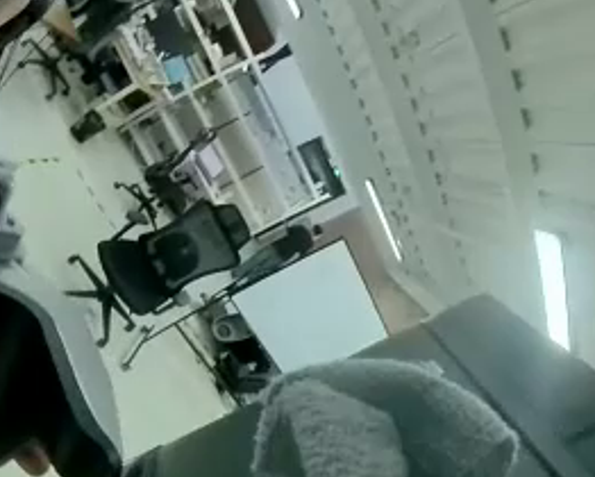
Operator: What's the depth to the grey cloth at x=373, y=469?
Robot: It's roughly 0.08 m from the lens.
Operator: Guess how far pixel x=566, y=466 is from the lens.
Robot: That's 0.17 m.
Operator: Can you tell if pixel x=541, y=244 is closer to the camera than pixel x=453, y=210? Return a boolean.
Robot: true
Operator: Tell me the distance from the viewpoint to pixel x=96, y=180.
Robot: Pixel x=96, y=180 sits about 3.29 m away.
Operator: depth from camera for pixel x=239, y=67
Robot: Somewhere near 4.43 m.
